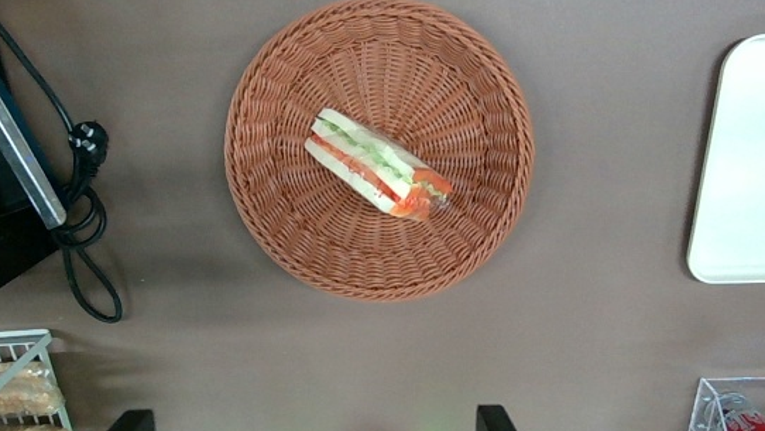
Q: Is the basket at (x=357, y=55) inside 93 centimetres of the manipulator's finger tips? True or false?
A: true
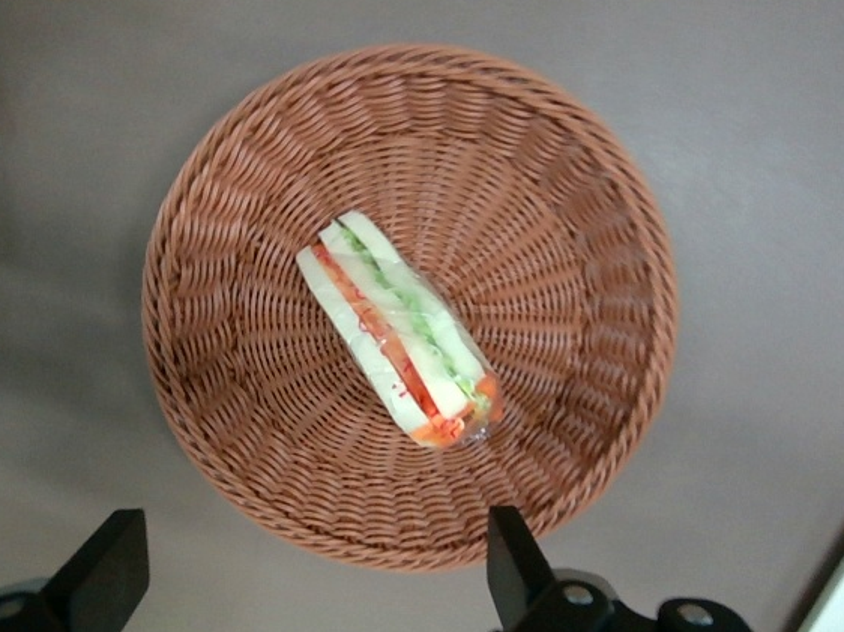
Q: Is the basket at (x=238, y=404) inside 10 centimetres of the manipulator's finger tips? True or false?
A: false
